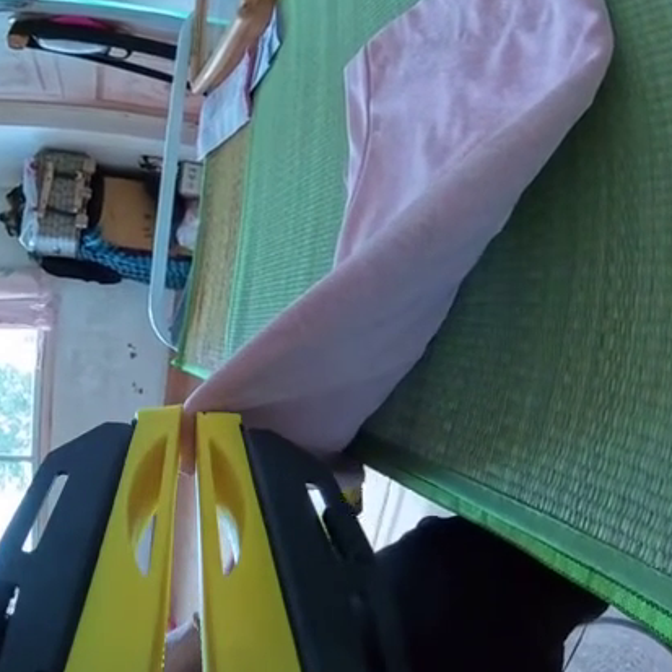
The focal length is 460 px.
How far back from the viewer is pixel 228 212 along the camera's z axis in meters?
1.149

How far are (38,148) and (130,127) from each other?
2.474 feet

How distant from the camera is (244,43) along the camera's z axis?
3.482 ft

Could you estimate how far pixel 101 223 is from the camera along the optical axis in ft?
9.912

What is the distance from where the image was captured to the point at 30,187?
2.665 metres

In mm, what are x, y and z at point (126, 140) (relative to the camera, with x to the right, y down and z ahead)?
(-1286, -1354, 2723)

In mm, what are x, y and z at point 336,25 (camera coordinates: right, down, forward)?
(37, -540, 731)

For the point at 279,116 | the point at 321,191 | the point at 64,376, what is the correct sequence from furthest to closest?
1. the point at 64,376
2. the point at 279,116
3. the point at 321,191

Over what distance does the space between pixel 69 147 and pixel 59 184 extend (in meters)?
0.281

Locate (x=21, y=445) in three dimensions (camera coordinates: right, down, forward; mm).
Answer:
(-3028, 993, 3630)

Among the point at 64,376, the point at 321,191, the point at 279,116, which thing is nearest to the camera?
the point at 321,191

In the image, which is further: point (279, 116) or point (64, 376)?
point (64, 376)

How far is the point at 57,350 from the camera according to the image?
11.838 ft

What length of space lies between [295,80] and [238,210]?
0.347m

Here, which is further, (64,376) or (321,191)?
(64,376)

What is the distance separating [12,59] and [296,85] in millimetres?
1884

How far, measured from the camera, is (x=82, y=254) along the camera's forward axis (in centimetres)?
322.1

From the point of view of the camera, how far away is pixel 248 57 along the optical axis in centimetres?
107.8

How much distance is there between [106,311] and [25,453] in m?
1.680

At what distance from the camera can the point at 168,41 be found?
1625mm

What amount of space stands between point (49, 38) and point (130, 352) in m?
2.990

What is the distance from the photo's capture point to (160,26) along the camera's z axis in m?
1.559
